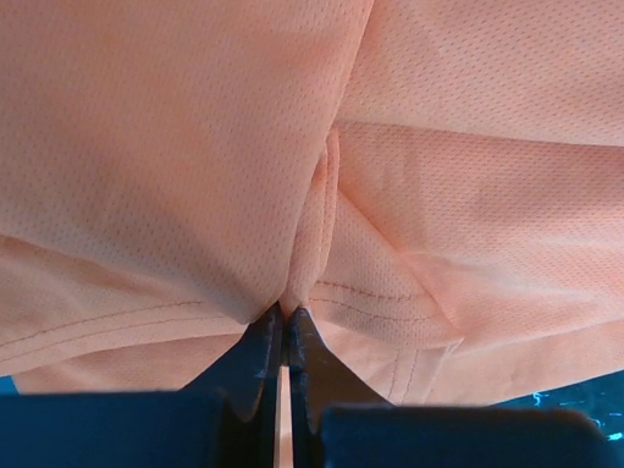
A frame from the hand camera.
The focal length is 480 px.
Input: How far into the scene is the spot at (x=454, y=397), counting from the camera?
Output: ~204 mm.
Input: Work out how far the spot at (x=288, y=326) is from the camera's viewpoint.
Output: ~123 mm.
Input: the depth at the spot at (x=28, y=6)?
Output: ~92 mm.
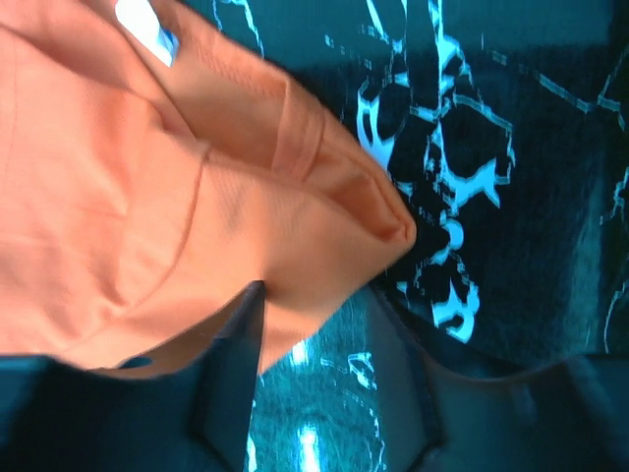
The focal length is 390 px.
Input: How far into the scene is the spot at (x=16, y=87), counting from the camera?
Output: ~159 mm.
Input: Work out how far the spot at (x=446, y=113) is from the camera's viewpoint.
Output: ~127 mm.
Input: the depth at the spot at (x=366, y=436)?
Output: ~178 mm.
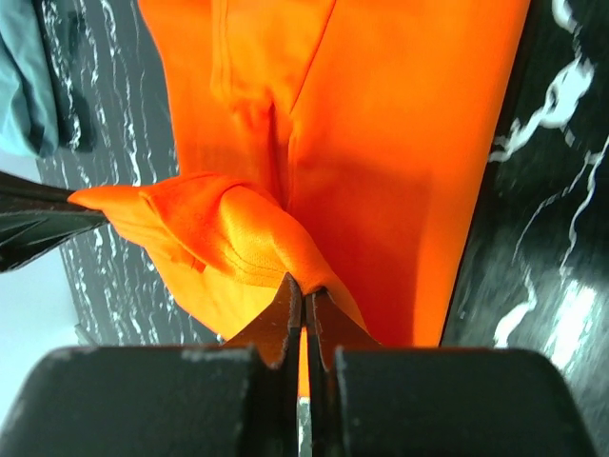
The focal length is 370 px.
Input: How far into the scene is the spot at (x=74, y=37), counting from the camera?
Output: ~385 mm.
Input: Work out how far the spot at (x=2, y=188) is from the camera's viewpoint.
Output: ~217 mm.
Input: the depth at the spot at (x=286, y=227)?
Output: ~147 mm.
